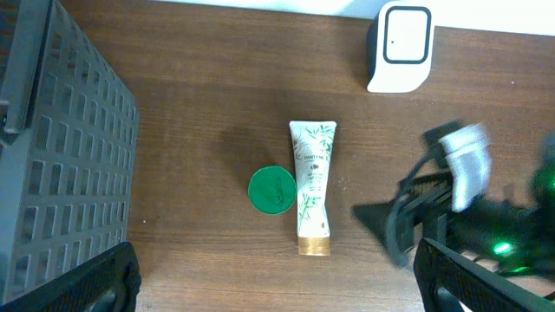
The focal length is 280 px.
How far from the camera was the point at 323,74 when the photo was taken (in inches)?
19.69

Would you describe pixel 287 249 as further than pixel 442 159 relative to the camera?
Yes

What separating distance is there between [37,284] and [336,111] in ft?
1.429

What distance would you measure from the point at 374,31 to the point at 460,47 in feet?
0.653

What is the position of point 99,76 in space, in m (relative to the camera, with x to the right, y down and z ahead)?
(-0.199, -0.088, 0.310)

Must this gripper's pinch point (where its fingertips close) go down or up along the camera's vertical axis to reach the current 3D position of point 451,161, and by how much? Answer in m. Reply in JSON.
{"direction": "up", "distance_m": 0.029}

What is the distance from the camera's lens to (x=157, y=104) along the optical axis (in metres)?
0.475

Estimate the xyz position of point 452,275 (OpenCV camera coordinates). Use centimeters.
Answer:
(4.7, 3.3, 7.6)

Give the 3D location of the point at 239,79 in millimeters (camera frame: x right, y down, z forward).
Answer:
(-68, -134, 490)

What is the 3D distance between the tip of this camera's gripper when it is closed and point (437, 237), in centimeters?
22.1

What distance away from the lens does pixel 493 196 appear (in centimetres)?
48.3

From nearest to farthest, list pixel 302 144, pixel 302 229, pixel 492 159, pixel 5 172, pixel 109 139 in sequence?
pixel 5 172
pixel 109 139
pixel 302 229
pixel 302 144
pixel 492 159

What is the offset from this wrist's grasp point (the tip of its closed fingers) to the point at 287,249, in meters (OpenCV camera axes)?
(0.015, 0.115, 0.355)

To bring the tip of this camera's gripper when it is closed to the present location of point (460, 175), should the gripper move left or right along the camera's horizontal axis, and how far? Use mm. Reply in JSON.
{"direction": "right", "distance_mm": 165}

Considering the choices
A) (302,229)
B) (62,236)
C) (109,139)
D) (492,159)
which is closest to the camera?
(62,236)

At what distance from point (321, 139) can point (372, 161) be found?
0.104 metres

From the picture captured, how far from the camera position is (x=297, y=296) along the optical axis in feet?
1.444

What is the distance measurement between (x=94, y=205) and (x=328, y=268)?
0.339 meters

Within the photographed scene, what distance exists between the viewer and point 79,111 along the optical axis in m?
0.269

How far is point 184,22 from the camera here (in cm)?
50.1

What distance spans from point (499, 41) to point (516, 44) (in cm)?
3.4

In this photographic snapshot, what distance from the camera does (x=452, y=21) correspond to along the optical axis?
0.516 meters

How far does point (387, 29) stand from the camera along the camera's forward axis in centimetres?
43.0

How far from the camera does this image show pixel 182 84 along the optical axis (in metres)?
0.483

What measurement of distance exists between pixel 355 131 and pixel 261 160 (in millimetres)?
169

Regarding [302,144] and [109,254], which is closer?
[109,254]

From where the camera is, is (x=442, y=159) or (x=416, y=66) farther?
(x=416, y=66)
